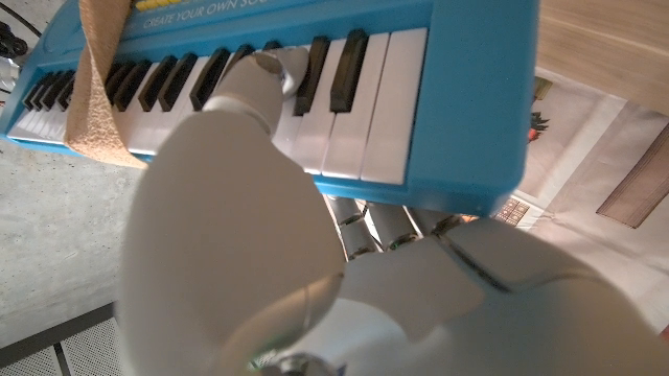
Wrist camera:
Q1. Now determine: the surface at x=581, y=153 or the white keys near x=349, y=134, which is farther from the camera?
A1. The surface at x=581, y=153 is more distant.

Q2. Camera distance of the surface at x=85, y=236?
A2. Estimated at 859 mm.

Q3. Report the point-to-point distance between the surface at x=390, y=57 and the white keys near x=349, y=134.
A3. Best guess: 33 mm.

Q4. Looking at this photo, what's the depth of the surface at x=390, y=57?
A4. Roughly 91 mm.

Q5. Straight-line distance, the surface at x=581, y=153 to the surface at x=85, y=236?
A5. Around 1424 mm.

